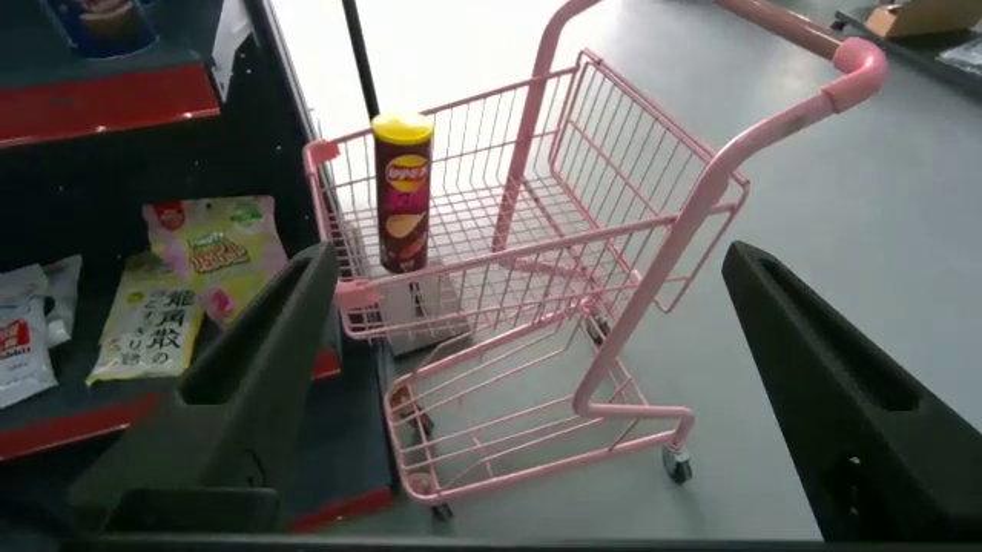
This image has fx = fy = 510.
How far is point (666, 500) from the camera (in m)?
1.073
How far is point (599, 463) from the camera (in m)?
1.130
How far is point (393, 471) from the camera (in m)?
1.025
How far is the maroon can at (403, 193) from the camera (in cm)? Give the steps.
Actual size ≈ 6.0 cm
Edge pixels: (378, 193), (428, 193)
Size in the image = 428 - 378 = 50 px
Distance from the camera = focal length × actual size / size in the image = 510 × 6.0 / 50 = 61.2 cm
